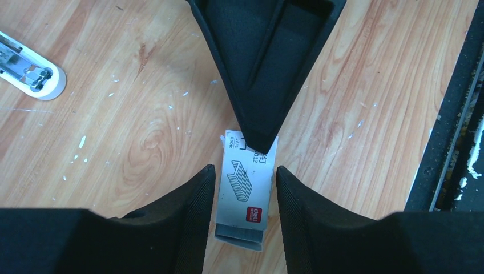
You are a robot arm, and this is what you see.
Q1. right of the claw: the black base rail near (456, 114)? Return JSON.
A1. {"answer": true}

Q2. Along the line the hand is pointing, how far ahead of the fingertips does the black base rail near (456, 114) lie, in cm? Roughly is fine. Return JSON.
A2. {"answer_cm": 4}

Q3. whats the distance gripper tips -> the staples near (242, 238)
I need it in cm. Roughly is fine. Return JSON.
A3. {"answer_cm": 4}

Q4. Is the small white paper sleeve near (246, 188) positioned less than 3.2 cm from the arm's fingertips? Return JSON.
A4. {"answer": true}

